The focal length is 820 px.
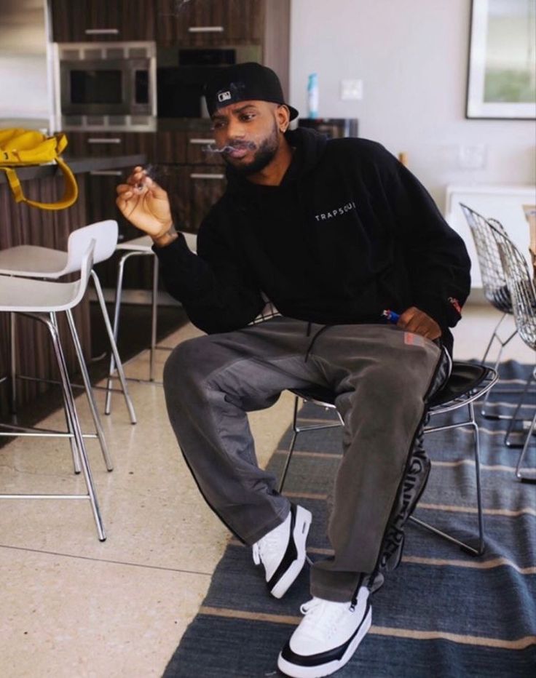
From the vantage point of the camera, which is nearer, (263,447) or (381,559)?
(381,559)

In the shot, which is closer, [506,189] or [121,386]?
[121,386]

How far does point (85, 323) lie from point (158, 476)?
1.35 meters

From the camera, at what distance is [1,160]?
278 cm

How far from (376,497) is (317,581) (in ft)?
0.74

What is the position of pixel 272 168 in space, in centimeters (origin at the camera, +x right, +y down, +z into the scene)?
(1, -44, 212)

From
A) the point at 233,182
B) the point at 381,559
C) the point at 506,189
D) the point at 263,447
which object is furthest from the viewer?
the point at 506,189

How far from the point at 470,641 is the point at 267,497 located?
0.54m

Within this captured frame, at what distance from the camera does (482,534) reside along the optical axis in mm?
2125

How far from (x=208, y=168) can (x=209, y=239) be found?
277cm

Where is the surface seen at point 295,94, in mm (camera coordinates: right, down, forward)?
(174, -1562, 5195)

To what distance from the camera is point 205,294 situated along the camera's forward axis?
79.7 inches

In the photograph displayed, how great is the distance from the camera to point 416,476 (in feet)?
5.60

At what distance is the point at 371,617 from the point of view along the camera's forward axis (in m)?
1.83

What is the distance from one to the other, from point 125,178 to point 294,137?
2987 mm

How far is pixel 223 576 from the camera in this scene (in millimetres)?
1997

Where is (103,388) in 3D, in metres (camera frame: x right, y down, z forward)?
(-0.69, 0.21, 3.42)

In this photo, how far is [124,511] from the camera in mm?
2355

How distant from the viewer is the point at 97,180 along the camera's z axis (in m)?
5.00

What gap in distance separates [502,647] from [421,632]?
0.56 feet

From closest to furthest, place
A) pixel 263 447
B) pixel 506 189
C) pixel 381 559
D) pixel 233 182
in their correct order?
pixel 381 559
pixel 233 182
pixel 263 447
pixel 506 189

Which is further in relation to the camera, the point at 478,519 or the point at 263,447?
the point at 263,447

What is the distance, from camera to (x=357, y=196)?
2057mm
